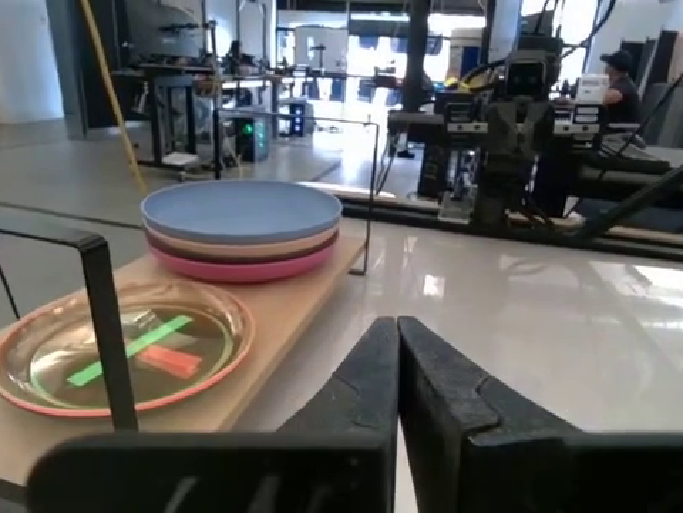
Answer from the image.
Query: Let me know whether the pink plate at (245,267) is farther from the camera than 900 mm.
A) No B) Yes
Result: A
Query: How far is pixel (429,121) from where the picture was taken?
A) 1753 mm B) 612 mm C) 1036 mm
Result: C
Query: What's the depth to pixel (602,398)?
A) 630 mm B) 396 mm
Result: B
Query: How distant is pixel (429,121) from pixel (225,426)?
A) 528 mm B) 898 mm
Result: B
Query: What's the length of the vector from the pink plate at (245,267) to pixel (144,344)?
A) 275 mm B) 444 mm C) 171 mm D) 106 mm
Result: D
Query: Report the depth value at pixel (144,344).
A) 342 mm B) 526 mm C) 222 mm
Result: A
